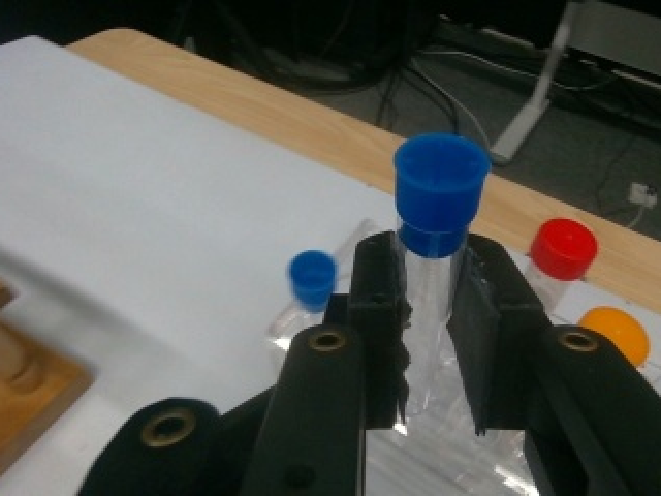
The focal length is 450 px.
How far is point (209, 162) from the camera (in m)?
0.35
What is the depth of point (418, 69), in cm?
174.4
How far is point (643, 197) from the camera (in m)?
1.33
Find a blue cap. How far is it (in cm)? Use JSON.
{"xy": [441, 162], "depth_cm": 6.8}
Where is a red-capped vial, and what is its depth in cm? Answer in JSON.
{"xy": [562, 253], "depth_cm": 15.0}
